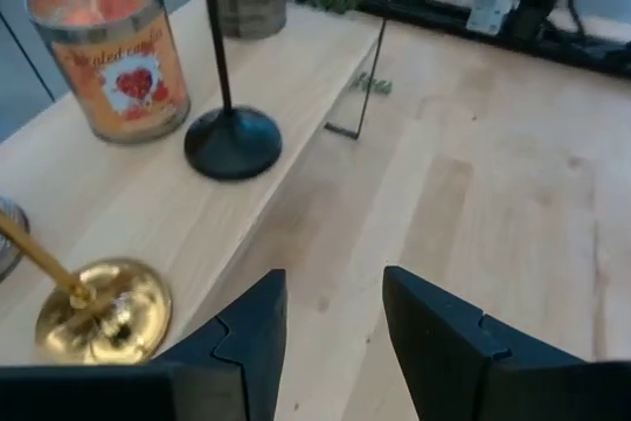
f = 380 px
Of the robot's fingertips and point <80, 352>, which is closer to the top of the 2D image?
The robot's fingertips are closer to the top edge than point <80, 352>.
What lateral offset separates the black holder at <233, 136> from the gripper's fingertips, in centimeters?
5.3 cm left, approximately.
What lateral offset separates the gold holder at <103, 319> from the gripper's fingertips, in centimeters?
10.1 cm left, approximately.
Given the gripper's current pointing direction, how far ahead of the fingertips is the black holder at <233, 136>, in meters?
0.155 m forward.
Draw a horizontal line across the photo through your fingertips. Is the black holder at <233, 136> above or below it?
The black holder at <233, 136> appears above the fingertips in the photo.
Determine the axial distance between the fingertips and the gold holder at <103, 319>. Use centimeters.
It's 5.2 cm.
